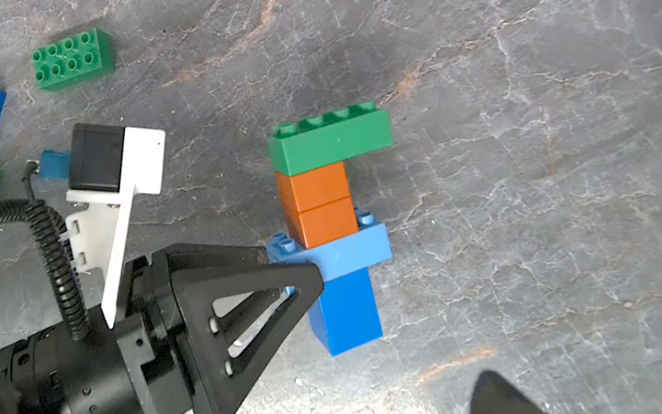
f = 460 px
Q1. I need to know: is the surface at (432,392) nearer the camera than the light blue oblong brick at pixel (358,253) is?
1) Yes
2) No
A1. 2) No

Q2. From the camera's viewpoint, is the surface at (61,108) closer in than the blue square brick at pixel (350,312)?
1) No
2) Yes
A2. 1) No

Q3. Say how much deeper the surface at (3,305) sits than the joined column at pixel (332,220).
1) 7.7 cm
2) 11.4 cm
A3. 2) 11.4 cm

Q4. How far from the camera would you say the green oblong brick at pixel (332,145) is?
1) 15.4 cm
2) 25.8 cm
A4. 2) 25.8 cm

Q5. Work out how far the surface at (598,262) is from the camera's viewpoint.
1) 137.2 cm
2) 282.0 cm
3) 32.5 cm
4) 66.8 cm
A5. 3) 32.5 cm

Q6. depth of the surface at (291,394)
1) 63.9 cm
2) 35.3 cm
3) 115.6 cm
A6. 2) 35.3 cm

